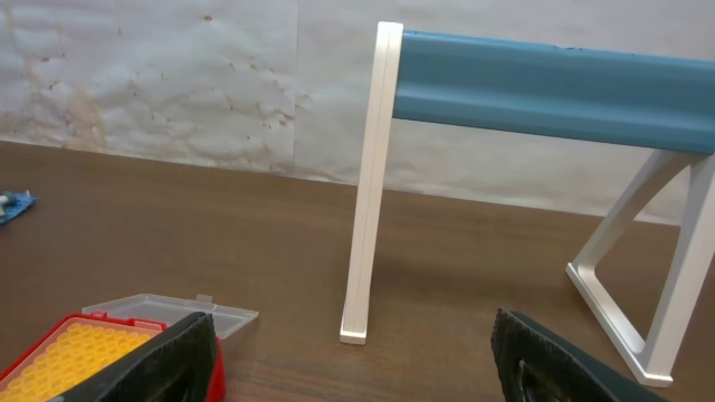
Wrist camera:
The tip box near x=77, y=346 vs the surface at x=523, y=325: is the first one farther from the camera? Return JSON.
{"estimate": true}
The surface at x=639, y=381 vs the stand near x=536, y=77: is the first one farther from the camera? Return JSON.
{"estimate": true}
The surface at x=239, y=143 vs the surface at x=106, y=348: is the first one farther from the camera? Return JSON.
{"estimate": true}
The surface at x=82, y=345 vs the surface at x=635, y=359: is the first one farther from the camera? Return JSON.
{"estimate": false}
